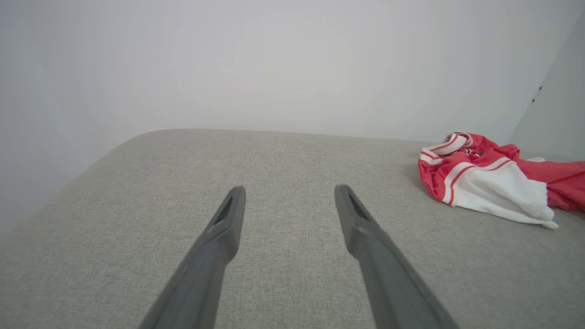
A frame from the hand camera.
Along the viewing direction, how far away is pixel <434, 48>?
Close to 534 millimeters.
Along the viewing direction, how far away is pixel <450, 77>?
Close to 572 millimeters.
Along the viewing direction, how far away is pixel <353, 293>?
Close to 194 millimeters.
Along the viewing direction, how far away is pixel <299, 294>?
Close to 191 millimeters.
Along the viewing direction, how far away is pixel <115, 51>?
Close to 519 millimeters.
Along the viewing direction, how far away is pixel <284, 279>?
Close to 201 millimeters.
